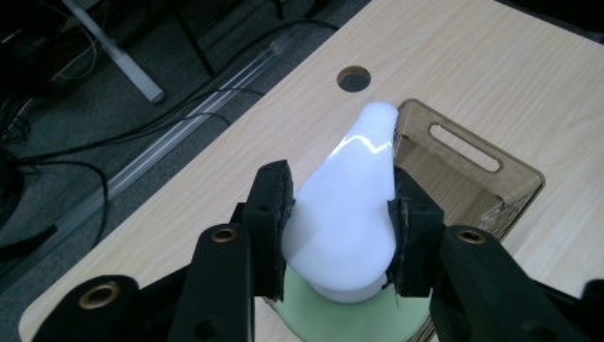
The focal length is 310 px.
**So how far away from us is the surface at (x=279, y=59) in this picture?
1: 8.5 ft 2: 4.3 ft**
2

**So how far away from us is the surface at (x=113, y=96) in this picture?
1: 4.4 ft 2: 8.8 ft**
1

**So how far away from us is the surface at (x=130, y=251) in this picture?
1: 1.9 ft 2: 0.9 ft 3: 1.3 ft 4: 2.7 ft**
3

**So how far away from us is the surface at (x=536, y=204) in this picture?
1: 1.1 ft 2: 0.6 ft 3: 0.3 ft 4: 0.2 ft**
1

**So how far away from us is the surface at (x=198, y=104) in this picture?
1: 29.5 ft 2: 4.1 ft 3: 15.3 ft 4: 8.0 ft**
2

